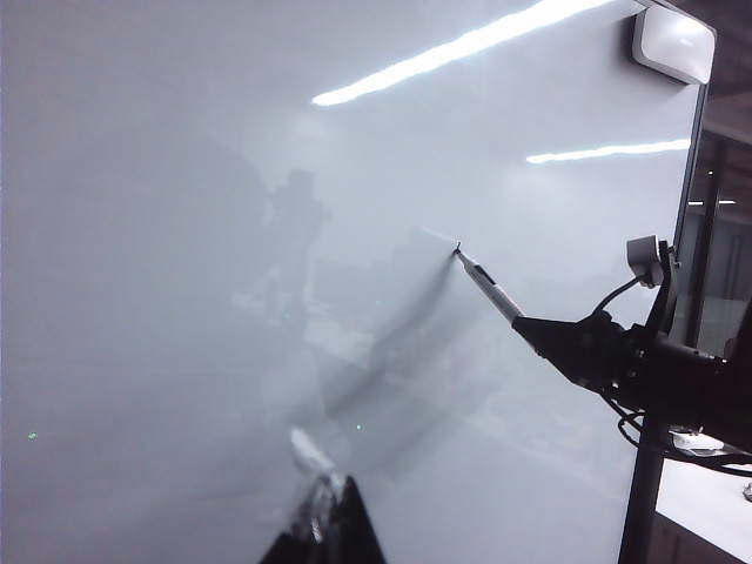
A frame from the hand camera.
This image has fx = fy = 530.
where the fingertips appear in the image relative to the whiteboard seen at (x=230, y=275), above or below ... below
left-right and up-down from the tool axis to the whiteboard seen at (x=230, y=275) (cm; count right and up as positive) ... (-12.0, -12.5)
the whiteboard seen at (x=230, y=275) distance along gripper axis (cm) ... 31.7
